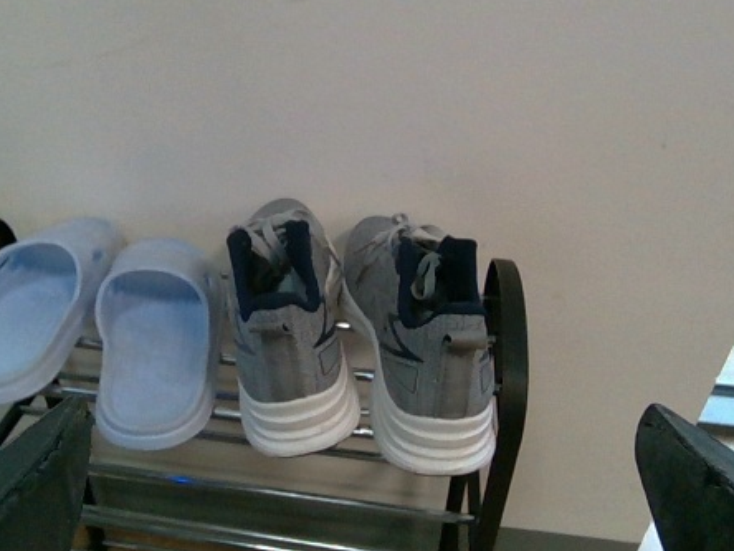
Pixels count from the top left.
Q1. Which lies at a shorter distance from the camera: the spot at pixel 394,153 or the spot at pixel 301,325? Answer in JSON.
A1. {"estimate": "spot at pixel 301,325"}

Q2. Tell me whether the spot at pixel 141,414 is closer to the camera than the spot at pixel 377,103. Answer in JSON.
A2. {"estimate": true}

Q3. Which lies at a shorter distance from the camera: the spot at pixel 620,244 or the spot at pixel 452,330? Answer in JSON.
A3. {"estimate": "spot at pixel 452,330"}

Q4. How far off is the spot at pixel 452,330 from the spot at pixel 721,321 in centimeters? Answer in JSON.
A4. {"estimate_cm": 32.8}

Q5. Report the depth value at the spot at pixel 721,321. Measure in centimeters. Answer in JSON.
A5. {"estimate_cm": 58.7}

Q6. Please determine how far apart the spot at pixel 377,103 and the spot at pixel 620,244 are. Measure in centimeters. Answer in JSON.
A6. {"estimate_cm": 22.9}

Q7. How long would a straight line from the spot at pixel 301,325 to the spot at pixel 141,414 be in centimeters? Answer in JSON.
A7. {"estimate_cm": 13.3}

